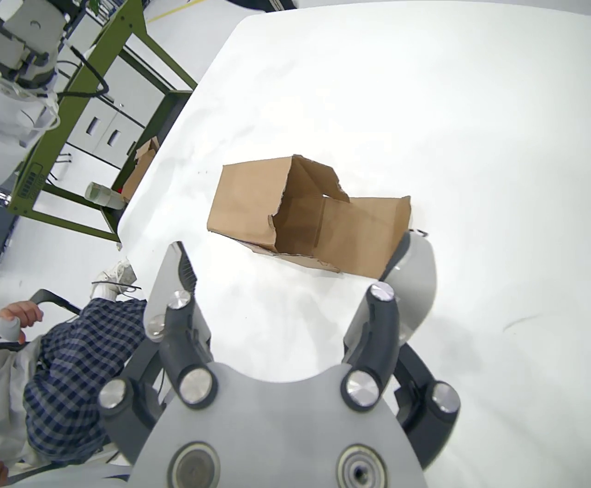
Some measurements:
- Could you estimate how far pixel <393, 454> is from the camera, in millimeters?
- about 48 millimeters
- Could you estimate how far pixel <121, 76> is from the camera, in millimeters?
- about 1034 millimeters
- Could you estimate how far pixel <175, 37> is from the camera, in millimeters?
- about 2507 millimeters
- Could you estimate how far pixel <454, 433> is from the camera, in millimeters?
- about 146 millimeters
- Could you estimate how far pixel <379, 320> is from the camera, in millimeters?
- about 73 millimeters
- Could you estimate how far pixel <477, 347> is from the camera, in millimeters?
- about 153 millimeters
